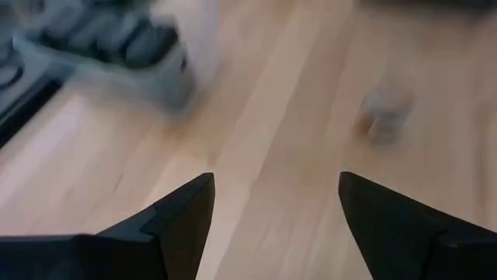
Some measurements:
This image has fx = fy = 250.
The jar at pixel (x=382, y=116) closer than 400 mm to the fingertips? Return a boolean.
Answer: True
